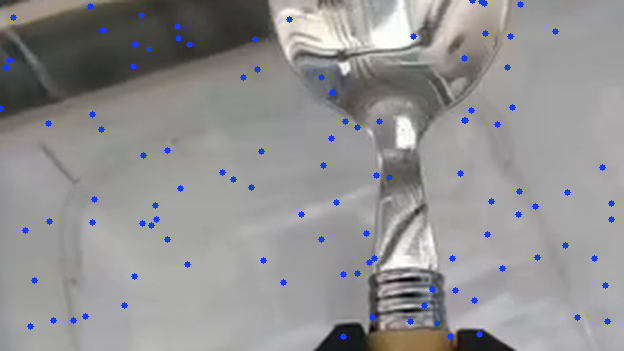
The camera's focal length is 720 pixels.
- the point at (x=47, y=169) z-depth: 25.4 cm
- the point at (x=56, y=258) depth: 23.7 cm
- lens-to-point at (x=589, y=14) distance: 26.1 cm
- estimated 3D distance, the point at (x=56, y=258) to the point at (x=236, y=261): 6.1 cm
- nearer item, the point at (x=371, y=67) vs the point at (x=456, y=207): The point at (x=371, y=67)
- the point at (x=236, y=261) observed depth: 22.5 cm
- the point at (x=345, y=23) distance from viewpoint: 11.6 cm
